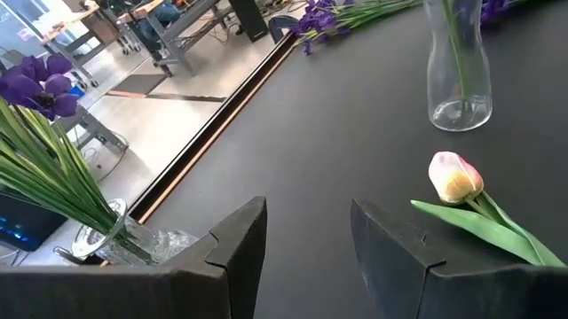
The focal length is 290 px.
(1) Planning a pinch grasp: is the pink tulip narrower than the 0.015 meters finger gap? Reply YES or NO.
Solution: NO
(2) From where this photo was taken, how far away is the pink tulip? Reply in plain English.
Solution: 0.228 meters or so.
